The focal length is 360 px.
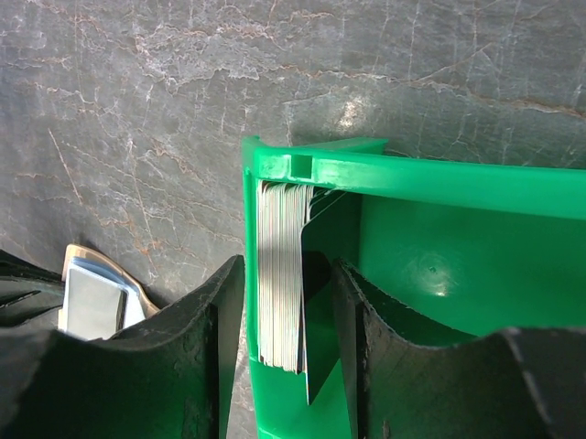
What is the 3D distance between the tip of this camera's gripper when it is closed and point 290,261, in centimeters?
1.8

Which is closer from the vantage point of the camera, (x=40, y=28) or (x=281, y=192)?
(x=281, y=192)

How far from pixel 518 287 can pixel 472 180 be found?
0.10m

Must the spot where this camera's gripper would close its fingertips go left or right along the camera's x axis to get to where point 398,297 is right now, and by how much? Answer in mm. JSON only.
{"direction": "right", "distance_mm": 57}

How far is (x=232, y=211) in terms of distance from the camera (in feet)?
0.74

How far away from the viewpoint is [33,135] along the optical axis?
1.028 feet

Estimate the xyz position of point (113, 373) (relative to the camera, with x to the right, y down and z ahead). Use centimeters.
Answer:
(-2.3, 2.0, 4.6)

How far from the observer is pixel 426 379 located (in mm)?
51

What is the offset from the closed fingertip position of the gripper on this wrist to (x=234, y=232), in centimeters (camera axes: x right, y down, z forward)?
(-3.4, -1.0, 8.1)

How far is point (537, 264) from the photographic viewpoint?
0.495 ft

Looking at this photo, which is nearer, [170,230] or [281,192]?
[281,192]

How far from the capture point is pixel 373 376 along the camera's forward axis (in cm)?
7.4

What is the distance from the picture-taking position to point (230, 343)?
0.11 m

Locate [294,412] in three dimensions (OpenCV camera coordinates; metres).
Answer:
(0.001, 0.080, 0.149)

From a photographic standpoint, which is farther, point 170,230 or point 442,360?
point 170,230

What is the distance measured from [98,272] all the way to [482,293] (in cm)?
28.2

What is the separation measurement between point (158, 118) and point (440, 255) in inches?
7.56

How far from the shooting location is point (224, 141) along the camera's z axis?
21.6cm

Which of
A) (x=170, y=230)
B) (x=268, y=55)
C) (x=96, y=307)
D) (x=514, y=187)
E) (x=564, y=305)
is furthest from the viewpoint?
(x=96, y=307)

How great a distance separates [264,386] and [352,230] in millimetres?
79

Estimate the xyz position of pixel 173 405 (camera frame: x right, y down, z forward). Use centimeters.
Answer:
(-2.1, 3.3, 6.3)

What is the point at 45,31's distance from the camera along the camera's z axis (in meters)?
0.27

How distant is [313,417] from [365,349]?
8.4 cm

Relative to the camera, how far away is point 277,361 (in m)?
0.15

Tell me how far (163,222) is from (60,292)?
0.446 ft

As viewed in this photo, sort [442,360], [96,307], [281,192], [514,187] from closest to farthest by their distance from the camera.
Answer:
[442,360] < [514,187] < [281,192] < [96,307]

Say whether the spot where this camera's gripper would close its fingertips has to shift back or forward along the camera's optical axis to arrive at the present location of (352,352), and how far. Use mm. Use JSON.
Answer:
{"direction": "back", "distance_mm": 53}
